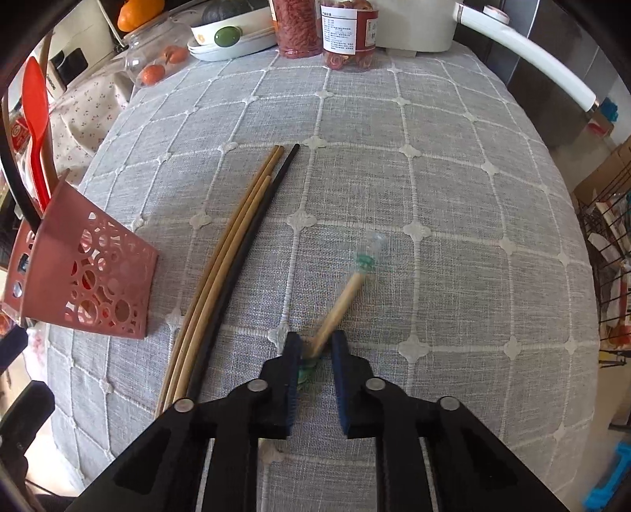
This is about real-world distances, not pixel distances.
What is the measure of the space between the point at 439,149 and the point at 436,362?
0.511 ft

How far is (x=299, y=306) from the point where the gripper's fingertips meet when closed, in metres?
0.023

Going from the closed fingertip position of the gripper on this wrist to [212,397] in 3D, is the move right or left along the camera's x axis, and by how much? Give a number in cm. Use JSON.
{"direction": "left", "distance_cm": 6.3}

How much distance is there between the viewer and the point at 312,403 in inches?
4.62

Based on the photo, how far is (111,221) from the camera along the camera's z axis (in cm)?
10.2

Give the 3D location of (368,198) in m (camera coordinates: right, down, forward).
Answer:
(0.033, -0.050, 0.147)

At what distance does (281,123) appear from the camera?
17.3 cm

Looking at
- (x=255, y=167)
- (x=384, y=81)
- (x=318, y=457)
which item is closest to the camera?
(x=318, y=457)

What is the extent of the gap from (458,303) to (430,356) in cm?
3.6

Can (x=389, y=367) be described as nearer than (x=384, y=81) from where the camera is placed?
Yes

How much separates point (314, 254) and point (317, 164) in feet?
0.225

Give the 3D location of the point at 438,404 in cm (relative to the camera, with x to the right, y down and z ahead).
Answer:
(4.1, 4.3, 6.6)

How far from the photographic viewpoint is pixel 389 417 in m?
0.062

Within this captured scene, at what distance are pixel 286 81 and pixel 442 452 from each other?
0.300 m

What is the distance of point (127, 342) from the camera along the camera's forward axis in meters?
0.134

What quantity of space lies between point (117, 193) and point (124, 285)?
0.135 meters

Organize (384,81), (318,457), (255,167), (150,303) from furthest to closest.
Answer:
1. (384,81)
2. (255,167)
3. (150,303)
4. (318,457)

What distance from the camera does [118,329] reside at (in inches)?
4.29

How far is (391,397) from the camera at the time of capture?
0.071 m

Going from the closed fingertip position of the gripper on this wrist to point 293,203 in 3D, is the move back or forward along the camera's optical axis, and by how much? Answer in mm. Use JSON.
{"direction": "forward", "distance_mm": 21}

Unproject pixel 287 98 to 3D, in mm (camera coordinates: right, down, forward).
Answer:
(-28, -169, 182)

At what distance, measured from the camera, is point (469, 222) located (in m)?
0.138

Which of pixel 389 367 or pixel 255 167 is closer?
pixel 389 367

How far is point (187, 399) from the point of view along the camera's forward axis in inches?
2.61

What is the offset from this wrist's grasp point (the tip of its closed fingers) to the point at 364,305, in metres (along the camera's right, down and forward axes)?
(0.024, -0.021, 0.001)

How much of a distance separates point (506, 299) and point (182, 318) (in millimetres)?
207
